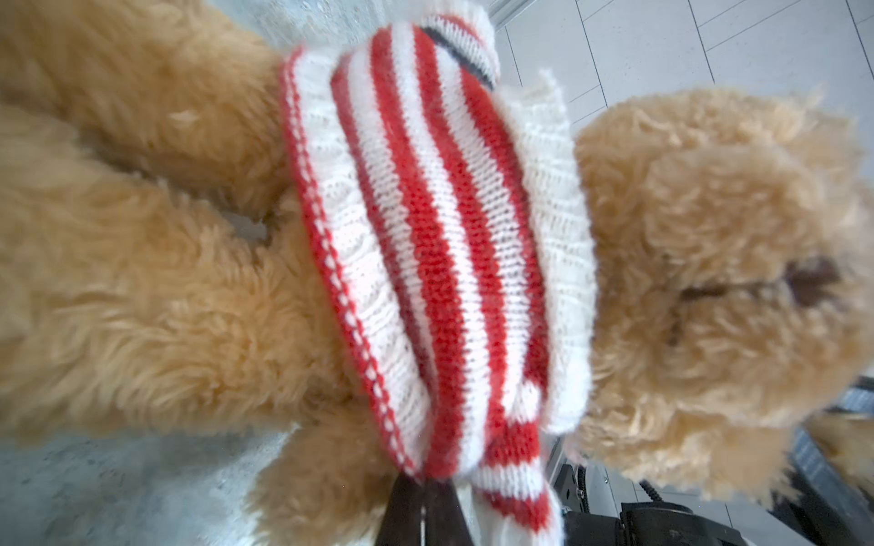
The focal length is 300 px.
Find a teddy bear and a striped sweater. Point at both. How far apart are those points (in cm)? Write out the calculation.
Teddy bear: pixel (168, 325), depth ≈ 6.7 cm
Striped sweater: pixel (435, 167), depth ≈ 7.2 cm
Difference across the image ≈ 6.8 cm
Depth difference = 7.2 − 6.7 = 0.5 cm
Straight-line distance = √(difference across the image² + depth difference²) = √(6.8² + 0.5²) = 6.8 cm
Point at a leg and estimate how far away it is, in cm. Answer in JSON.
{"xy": [150, 73], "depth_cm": 7.0}
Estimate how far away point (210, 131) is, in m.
0.077
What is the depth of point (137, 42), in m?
0.068
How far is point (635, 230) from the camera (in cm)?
7.4
